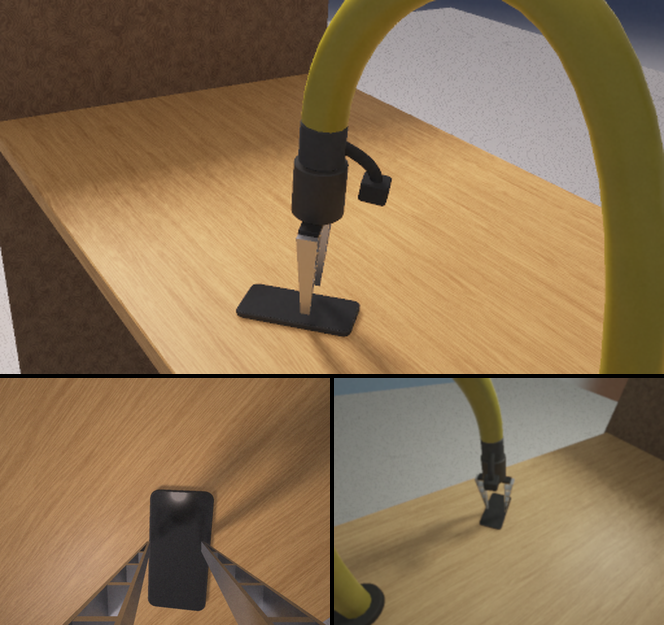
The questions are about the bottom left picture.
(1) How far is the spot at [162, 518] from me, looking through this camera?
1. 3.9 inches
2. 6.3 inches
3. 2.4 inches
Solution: 2
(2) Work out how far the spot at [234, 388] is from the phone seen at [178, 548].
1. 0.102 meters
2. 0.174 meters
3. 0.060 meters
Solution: 2
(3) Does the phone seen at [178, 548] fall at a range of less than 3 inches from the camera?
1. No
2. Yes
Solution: 1
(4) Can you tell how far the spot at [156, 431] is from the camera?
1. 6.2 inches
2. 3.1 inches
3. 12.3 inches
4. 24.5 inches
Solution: 1
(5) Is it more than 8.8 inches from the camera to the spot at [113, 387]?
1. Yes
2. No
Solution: 2
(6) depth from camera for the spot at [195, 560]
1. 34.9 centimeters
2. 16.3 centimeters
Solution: 2
